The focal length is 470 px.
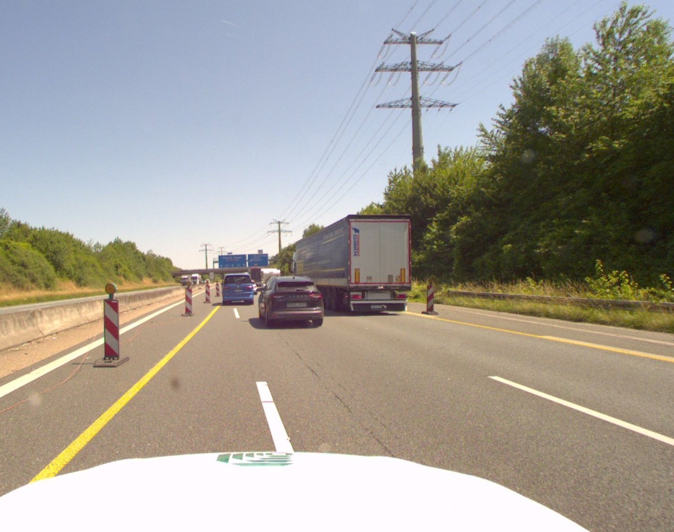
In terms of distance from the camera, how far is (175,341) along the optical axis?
10.9 meters

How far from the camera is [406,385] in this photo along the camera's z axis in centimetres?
676

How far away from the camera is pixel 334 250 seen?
21.6 m

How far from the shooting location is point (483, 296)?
24.5m

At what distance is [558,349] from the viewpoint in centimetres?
1040

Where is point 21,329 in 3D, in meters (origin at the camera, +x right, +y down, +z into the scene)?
(-8.04, 1.59, 10.61)

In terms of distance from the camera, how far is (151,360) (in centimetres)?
830

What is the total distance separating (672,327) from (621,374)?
748 cm

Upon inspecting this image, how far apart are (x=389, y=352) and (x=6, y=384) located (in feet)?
22.4

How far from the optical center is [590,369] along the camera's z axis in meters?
8.29

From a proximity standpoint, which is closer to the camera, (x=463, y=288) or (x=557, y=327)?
(x=557, y=327)

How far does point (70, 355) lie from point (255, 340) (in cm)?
425

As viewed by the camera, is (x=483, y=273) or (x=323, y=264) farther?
(x=483, y=273)

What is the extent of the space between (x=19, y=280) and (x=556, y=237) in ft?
189

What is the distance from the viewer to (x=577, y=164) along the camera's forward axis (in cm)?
2806

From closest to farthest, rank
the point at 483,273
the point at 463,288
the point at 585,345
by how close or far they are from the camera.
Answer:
the point at 585,345, the point at 463,288, the point at 483,273

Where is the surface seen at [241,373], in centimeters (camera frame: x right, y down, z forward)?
(-159, 172, 742)

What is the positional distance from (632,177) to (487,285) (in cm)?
830

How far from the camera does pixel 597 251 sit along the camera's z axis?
23.2 metres

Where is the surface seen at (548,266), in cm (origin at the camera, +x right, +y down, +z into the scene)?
(993, 5, 2548)

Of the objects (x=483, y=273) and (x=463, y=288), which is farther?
(x=483, y=273)

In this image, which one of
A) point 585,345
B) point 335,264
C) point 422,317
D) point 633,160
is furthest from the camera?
point 633,160

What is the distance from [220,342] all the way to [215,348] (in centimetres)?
107
